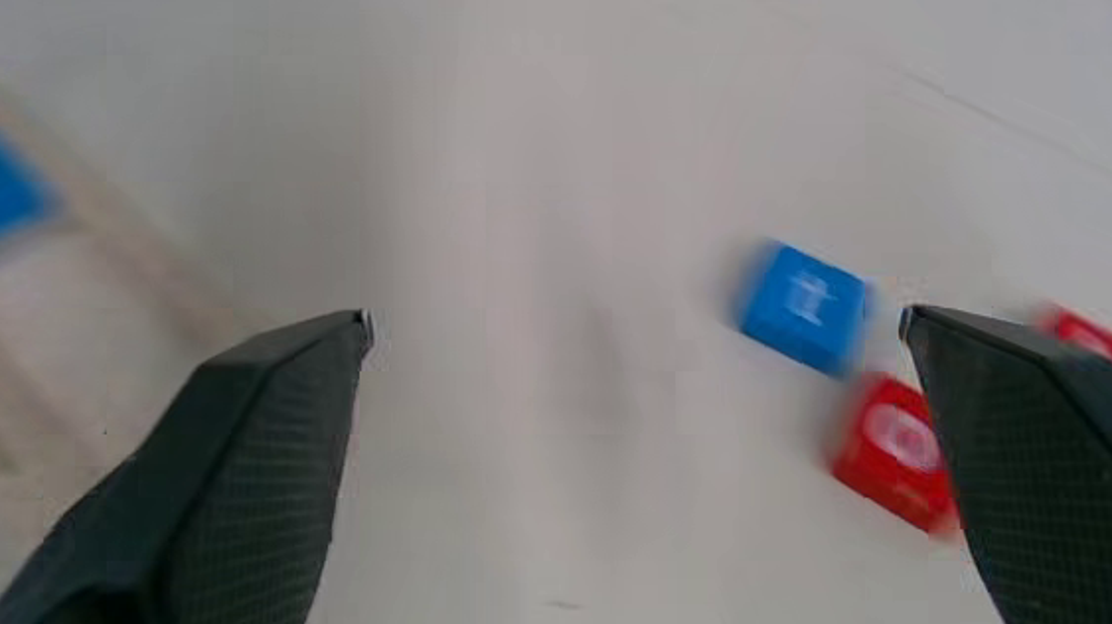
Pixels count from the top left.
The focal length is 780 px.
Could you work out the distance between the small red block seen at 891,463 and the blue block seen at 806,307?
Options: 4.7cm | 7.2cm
4.7cm
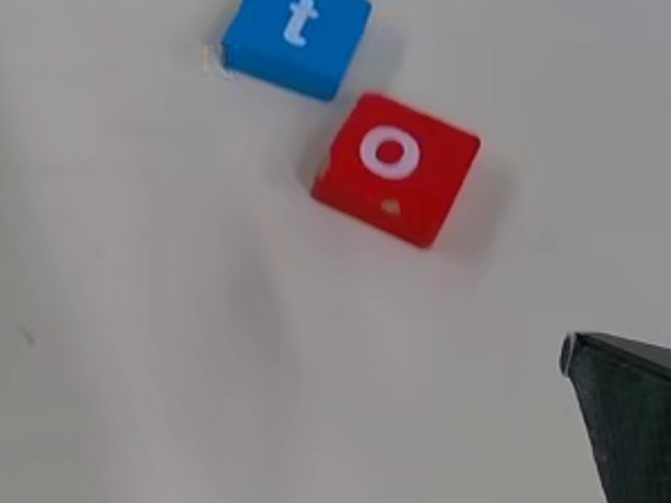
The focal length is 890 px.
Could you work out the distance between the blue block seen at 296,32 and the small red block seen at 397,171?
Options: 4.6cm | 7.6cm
4.6cm
